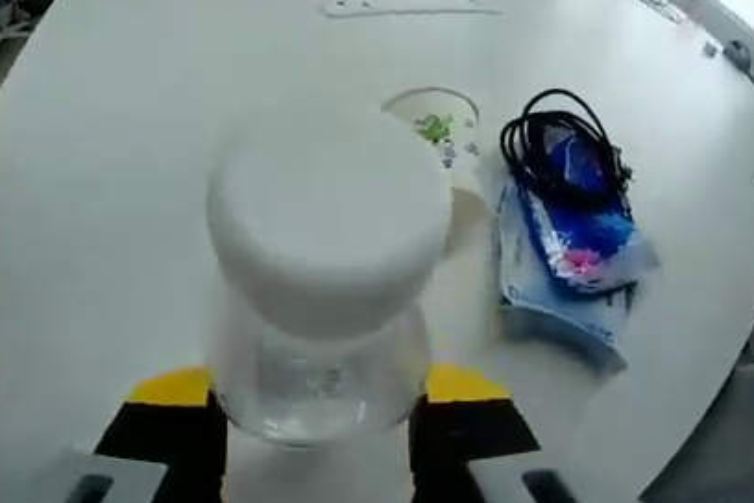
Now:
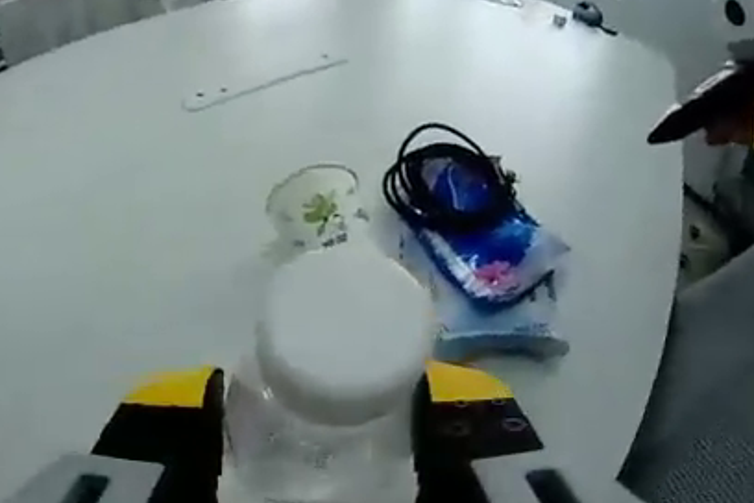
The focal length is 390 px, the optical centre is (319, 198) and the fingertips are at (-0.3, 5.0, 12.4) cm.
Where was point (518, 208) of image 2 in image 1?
[624, 205]
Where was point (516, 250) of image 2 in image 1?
[610, 244]
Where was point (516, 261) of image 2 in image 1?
[607, 255]
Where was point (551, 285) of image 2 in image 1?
[630, 296]
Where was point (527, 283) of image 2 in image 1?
[610, 283]
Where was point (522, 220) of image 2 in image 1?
[624, 219]
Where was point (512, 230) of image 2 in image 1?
[613, 223]
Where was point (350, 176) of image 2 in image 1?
[471, 109]
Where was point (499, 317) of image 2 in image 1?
[573, 306]
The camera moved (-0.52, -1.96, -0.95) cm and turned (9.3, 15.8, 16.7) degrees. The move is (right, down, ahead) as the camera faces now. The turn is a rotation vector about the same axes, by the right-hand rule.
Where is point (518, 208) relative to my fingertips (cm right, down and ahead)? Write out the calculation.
Match in image 1: (624, 205)
Lens distortion: too large to triangulate
Estimated depth ≈ 30.1 cm
Right of the camera ≈ 16.9 cm
Down from the camera ≈ 0.9 cm
From the fingertips = (right, down, depth) - fingertips = (16.9, 0.9, 30.1) - (-0.3, 5.0, 12.4) = (17.2, -4.1, 17.7) cm
Is that point where the fingertips would close? no
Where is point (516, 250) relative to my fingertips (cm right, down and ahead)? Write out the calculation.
Match in image 1: (610, 244)
Lens distortion: too large to triangulate
Estimated depth ≈ 25.7 cm
Right of the camera ≈ 14.4 cm
Down from the camera ≈ 3.8 cm
From the fingertips = (right, down, depth) - fingertips = (14.4, 3.8, 25.7) - (-0.3, 5.0, 12.4) = (14.7, -1.2, 13.3) cm
Is that point where the fingertips would close? no
